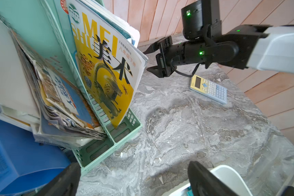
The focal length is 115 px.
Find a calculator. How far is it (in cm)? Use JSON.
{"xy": [209, 89], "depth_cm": 49.2}
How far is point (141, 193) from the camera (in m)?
0.308
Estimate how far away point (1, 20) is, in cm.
18.8
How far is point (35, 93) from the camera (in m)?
0.147
